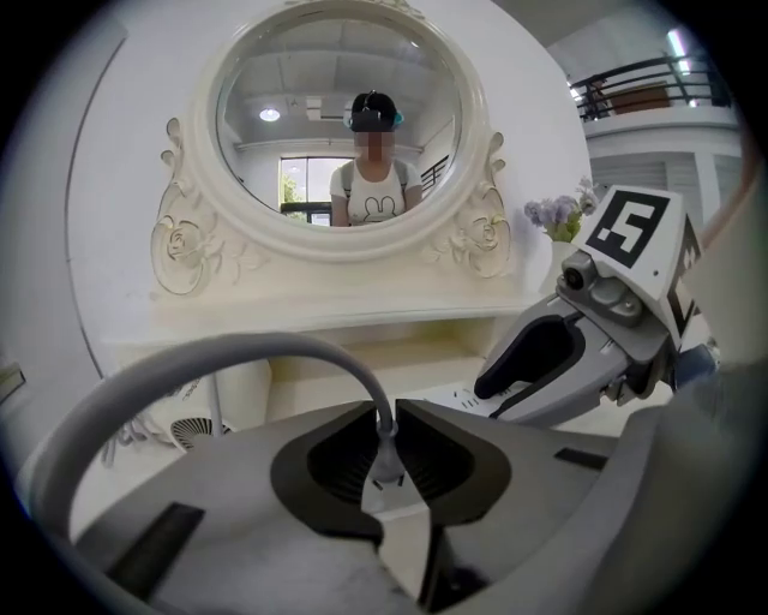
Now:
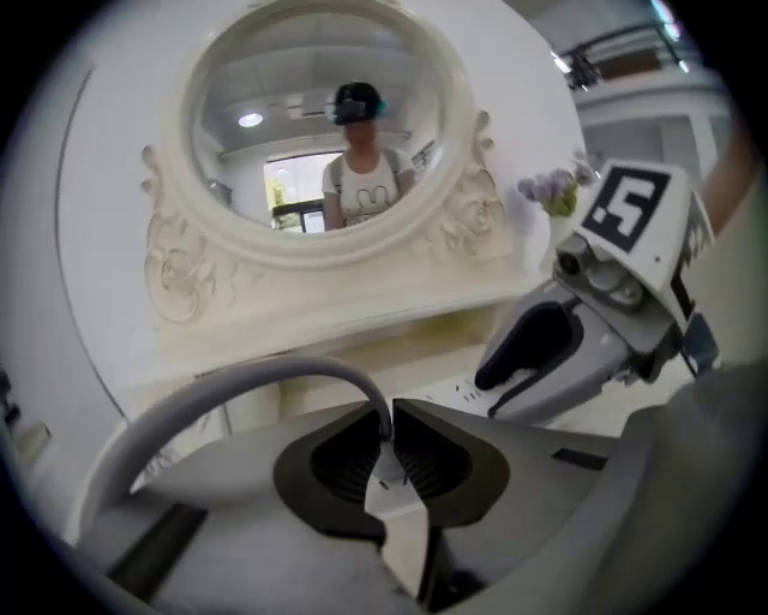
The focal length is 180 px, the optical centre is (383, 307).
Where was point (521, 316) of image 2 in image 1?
[524, 327]
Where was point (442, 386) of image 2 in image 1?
[441, 390]
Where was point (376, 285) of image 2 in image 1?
[380, 286]
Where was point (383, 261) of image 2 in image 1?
[390, 263]
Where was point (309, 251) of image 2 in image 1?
[318, 243]
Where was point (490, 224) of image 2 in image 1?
[496, 241]
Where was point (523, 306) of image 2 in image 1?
[526, 319]
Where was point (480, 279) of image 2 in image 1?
[481, 293]
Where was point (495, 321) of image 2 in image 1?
[493, 336]
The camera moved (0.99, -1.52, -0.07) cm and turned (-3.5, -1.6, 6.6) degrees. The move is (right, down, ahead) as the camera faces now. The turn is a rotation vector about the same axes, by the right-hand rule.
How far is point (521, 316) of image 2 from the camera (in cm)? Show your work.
Same point in image 1: (524, 327)
Lens distortion: too large to triangulate
Depth by eye: about 13.4 cm
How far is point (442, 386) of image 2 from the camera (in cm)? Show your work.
Same point in image 1: (441, 390)
Lens distortion: small
Corrected for the turn = (441, 390) rotated by (3.5, 1.6, -6.6) degrees = (454, 370)
Shift in y = 370 - 386 = -16 px
Pixels from centre = 370 - 307 = 63 px
Depth = (focal length * move down - pixels from centre * move ahead) / shift = (180 * (-1.52) - 63 * (-0.07)) / (-16) = (-273.6 - (-4.41)) / (-16) = -269.19 / (-16) = 16.8 cm
